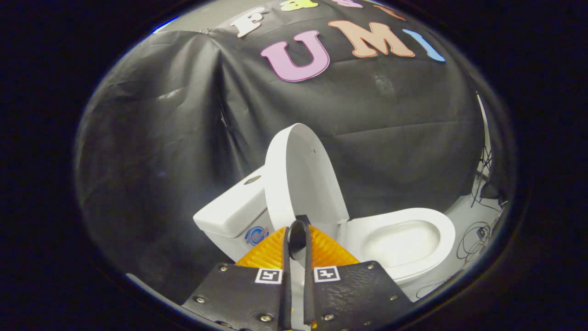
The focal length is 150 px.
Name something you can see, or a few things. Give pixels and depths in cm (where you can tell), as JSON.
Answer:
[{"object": "toilet lid", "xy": [300, 177]}, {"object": "seat", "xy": [443, 230]}, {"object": "bowl", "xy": [402, 241]}, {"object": "small round blue sticker", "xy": [256, 235], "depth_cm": 22.2}, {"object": "tank", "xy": [231, 211], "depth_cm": 19.9}]

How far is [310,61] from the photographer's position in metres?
0.526

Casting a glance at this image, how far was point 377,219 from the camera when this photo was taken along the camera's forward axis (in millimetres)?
436

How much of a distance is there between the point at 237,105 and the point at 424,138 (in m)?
0.906

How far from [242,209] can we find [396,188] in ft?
2.392

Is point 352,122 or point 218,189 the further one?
point 352,122

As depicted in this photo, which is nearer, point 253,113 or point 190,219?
point 190,219

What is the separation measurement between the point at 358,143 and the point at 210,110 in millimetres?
681

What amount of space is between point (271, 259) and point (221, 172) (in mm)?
562

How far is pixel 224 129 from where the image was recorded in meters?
0.612

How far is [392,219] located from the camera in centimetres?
40.5

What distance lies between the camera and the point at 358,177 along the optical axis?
701mm

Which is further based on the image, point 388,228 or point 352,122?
point 352,122

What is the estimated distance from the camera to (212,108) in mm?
533

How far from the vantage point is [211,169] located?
0.514 metres

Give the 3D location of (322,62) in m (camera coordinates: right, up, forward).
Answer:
(0.114, 0.577, 0.512)

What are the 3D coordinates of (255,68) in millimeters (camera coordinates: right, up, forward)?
(-235, 650, 613)

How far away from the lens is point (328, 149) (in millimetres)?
695
